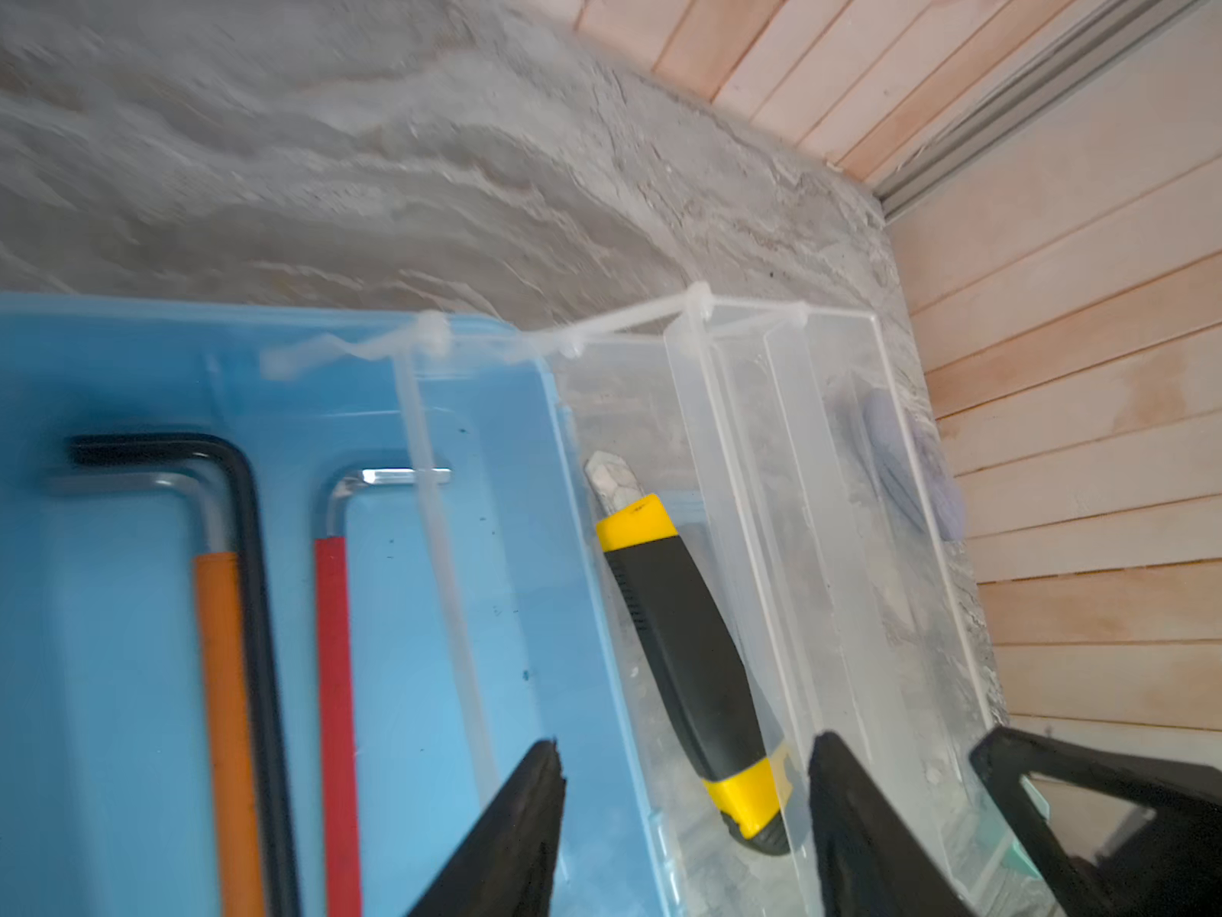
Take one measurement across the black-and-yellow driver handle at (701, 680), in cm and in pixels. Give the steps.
Physical span ≈ 13.5 cm
Edges: (621, 509), (782, 853)
Span in the image = √((782 - 621)² + (853 - 509)²) = 380 px
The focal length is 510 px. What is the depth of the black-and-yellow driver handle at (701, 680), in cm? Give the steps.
Distance from the camera = focal length × physical span / span in the image = 510 × 13.5 / 380 = 18.1 cm
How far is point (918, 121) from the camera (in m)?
0.551
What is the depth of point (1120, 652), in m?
0.506
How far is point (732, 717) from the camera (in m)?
0.194
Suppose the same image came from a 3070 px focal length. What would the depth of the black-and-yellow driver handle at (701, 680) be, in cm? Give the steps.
Distance from the camera = focal length × physical span / span in the image = 3070 × 13.5 / 380 = 109.1 cm
